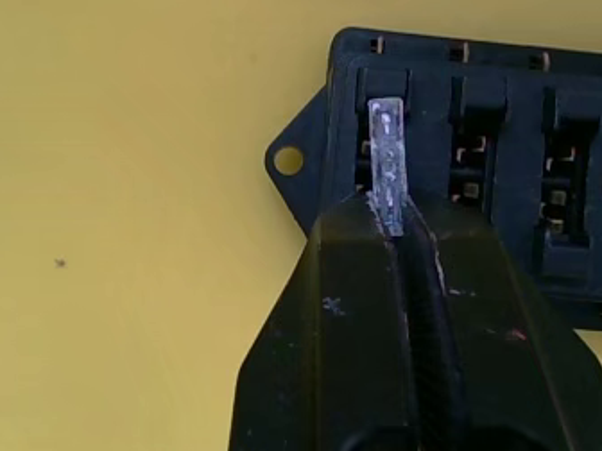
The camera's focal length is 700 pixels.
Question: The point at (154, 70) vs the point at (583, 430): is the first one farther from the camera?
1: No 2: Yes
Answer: 2

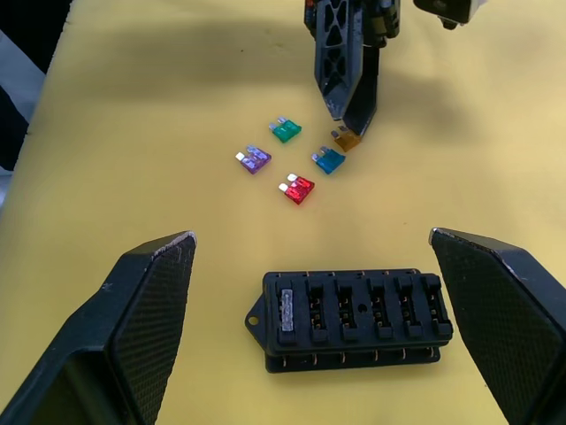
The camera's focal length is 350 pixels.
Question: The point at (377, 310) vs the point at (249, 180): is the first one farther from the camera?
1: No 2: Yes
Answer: 1

